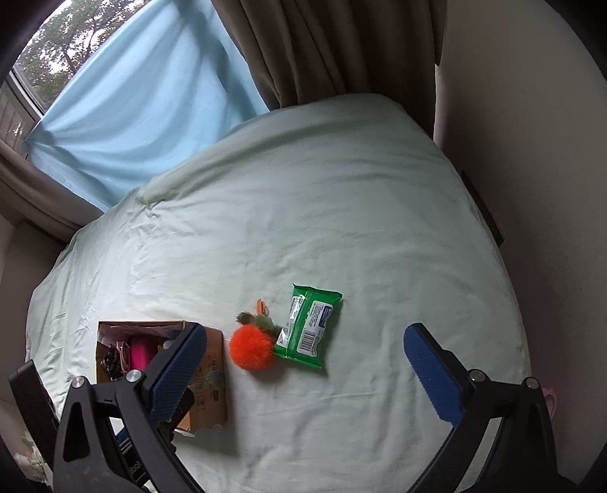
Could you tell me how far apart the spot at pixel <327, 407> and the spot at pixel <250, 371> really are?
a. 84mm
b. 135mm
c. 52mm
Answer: b
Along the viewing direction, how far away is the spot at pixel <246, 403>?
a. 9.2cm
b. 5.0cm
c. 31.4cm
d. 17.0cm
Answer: c
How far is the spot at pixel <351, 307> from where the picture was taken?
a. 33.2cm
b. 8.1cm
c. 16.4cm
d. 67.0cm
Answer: a
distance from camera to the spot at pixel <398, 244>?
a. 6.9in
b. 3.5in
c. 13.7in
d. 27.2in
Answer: c
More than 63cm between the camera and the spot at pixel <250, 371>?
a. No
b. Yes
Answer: a
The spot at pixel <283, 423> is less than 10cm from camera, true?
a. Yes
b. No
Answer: b
